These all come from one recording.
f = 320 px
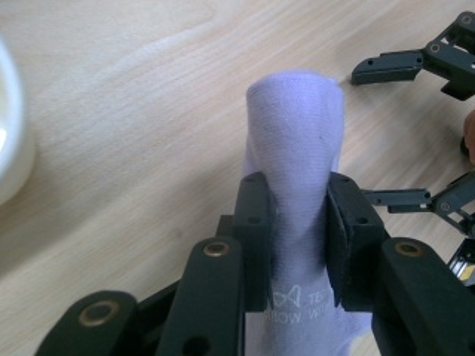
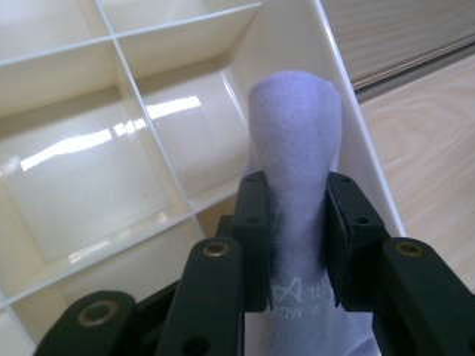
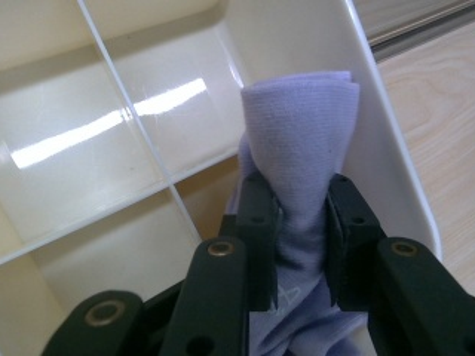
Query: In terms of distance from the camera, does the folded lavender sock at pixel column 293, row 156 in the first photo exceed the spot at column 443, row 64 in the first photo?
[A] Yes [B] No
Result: [B]
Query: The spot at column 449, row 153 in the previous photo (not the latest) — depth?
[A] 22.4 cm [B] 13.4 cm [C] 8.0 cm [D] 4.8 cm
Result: [A]
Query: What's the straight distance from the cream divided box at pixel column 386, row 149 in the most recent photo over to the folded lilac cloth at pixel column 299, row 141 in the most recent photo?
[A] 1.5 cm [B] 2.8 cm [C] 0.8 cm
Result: [B]
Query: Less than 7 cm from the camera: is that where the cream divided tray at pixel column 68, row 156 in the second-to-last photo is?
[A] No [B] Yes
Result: [A]
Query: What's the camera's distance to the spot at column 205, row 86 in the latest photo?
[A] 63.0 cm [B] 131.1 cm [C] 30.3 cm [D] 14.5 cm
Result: [D]
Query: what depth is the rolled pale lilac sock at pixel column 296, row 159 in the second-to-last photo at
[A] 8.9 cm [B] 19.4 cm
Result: [A]
